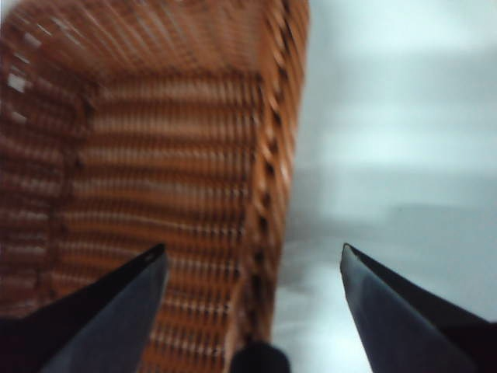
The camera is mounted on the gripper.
<question>How far ahead of the fingertips, along the approach axis, is the basket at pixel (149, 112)? (in mm)</question>
<answer>117</answer>
<question>how do i move the hand so it points straight at the basket, left/right and up/down
(in mm)</question>
<answer>69 left / 34 up</answer>
